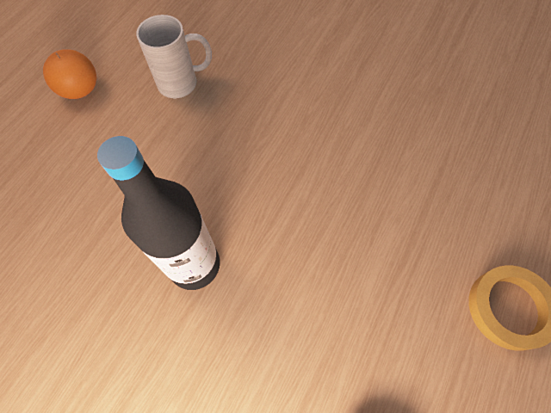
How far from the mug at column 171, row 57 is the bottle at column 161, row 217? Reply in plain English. Close to 0.353 m.
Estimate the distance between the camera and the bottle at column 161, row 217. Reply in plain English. It's about 0.372 m away.
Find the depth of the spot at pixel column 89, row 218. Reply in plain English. It's roughly 0.611 m from the lens.
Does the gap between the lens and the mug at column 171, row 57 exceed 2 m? Nope.
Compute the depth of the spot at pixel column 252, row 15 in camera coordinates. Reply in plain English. Maybe 0.789 m.
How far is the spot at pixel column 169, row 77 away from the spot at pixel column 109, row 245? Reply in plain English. Straight line: 0.287 m.
